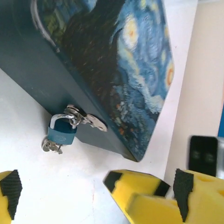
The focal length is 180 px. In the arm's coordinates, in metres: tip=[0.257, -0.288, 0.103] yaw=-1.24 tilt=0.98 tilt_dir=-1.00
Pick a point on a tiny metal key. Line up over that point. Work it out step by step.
Tiny metal key: pixel (52, 147)
Going straight down, the gripper lands at: (3, 141)
Gap right in the image ≈ 0.044 m
Gap up in the image ≈ -0.020 m
Image right, in the arm's axes = (cos(yaw), sin(yaw)) = (cos(-1.24), sin(-1.24)) = (0.325, -0.946)
Image up, in the arm's axes = (-sin(yaw), cos(yaw)) = (0.946, 0.325)
Move = gap right × image right + gap up × image up = 0.044 × (0.325, -0.946) + (-0.020) × (0.946, 0.325) = (-0.005, -0.048) m
Goal = tip + move = (0.257, -0.288) + (-0.005, -0.048) = (0.252, -0.336) m
Distance to move = √((-0.005)² + (-0.048)²) = 0.048 m
Lined up to begin with (within 0.02 m)? 0.048 ≥ 0.02, so no
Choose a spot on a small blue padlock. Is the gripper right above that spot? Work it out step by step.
Small blue padlock: pixel (62, 133)
Going straight down, the gripper lands at: (3, 141)
Gap right in the image ≈ 0.037 m
Gap up in the image ≈ 0.000 m
Image right, in the arm's axes = (cos(yaw), sin(yaw)) = (cos(-1.24), sin(-1.24)) = (0.325, -0.946)
Image up, in the arm's axes = (-sin(yaw), cos(yaw)) = (0.946, 0.325)
Move = gap right × image right + gap up × image up = 0.037 × (0.325, -0.946) + 0.000 × (0.946, 0.325) = (0.012, -0.035) m
Goal = tip + move = (0.257, -0.288) + (0.012, -0.035) = (0.269, -0.323) m
Distance to move = √(0.012² + (-0.035)²) = 0.037 m
Lined up (within 0.02 m)? 0.037 ≥ 0.02, so no
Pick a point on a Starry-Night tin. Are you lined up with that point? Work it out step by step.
Starry-Night tin: pixel (102, 61)
Going straight down, the gripper lands at: (3, 141)
Gap right in the image ≈ 0.026 m
Gap up in the image ≈ 0.059 m
Image right, in the arm's axes = (cos(yaw), sin(yaw)) = (cos(-1.24), sin(-1.24)) = (0.325, -0.946)
Image up, in the arm's axes = (-sin(yaw), cos(yaw)) = (0.946, 0.325)
Move = gap right × image right + gap up × image up = 0.026 × (0.325, -0.946) + 0.059 × (0.946, 0.325) = (0.064, -0.005) m
Goal = tip + move = (0.257, -0.288) + (0.064, -0.005) = (0.321, -0.293) m
Distance to move = √(0.064² + (-0.005)²) = 0.064 m
Lined up (within 0.02 m)? 0.064 ≥ 0.02, so no
